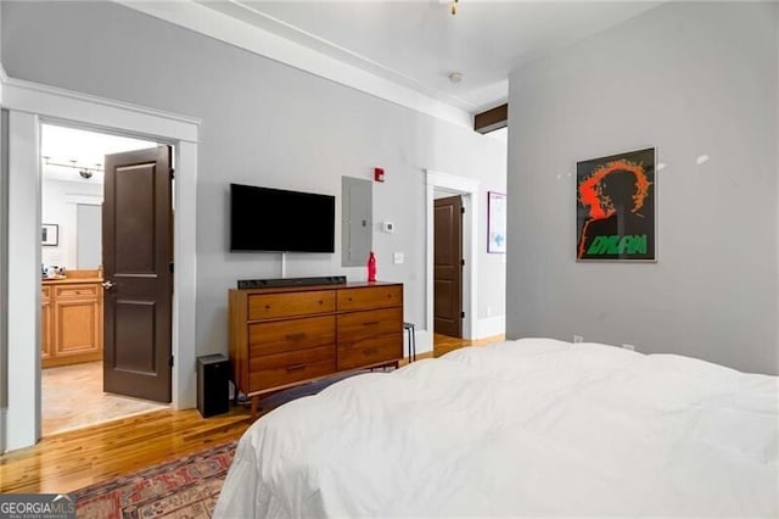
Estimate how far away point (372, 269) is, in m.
3.718
